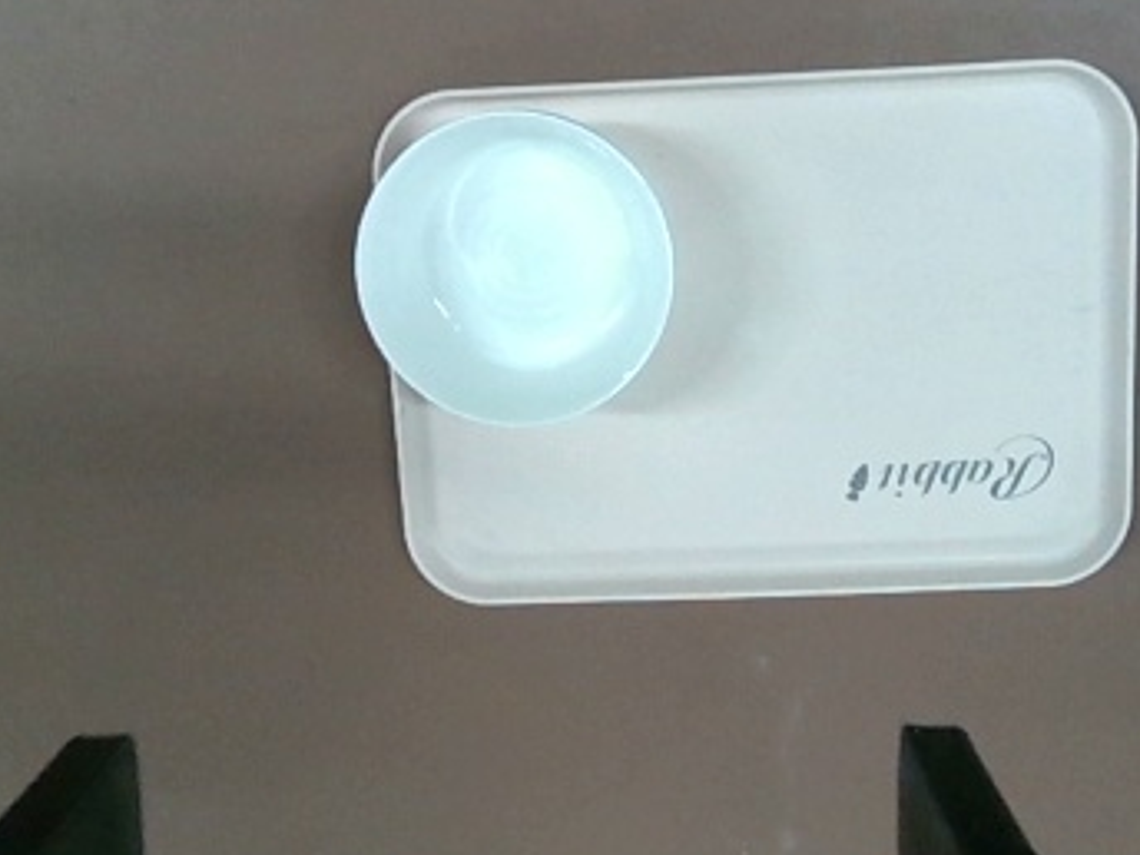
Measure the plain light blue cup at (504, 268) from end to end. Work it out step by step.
Real size ≈ 12.0 cm
Edge pixels: (356, 268), (671, 268)
Size in the image = 671 - 356 = 315 px
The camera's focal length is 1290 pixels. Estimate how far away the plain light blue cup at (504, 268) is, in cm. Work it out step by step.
Depth = focal length * real size / size in the image = 1290 * 12.0 / 315 = 49.1 cm
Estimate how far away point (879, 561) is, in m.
0.55
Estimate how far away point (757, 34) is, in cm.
51.7
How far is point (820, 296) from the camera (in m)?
0.53
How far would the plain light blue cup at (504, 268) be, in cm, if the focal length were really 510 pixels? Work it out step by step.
Depth = focal length * real size / size in the image = 510 * 12.0 / 315 = 19.4 cm
